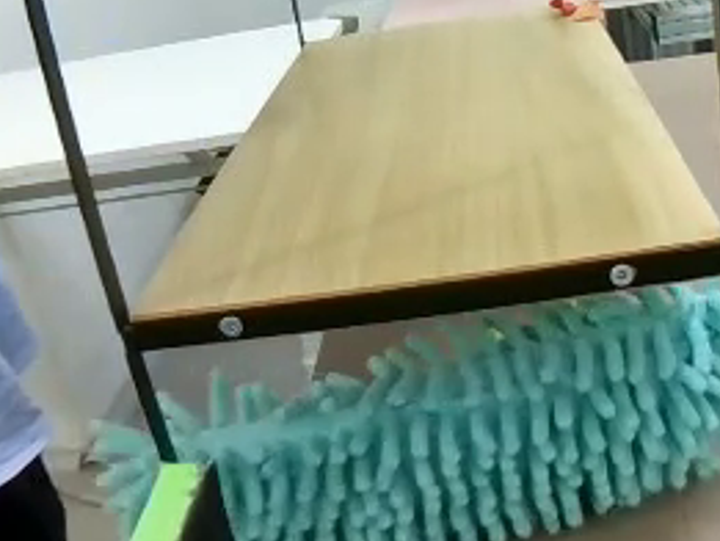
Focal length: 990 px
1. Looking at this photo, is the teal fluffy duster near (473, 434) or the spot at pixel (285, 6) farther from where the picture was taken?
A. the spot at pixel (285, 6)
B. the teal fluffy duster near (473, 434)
A.
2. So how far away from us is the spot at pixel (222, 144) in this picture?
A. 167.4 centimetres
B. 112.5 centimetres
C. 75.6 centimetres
B.
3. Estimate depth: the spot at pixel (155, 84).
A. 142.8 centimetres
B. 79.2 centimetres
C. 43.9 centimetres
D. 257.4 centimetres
A.
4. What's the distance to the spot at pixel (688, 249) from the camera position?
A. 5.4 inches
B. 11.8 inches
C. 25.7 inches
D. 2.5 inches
B.
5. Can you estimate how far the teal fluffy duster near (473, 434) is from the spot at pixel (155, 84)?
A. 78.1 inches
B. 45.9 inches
B.
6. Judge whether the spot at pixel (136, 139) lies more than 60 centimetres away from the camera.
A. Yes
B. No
A.
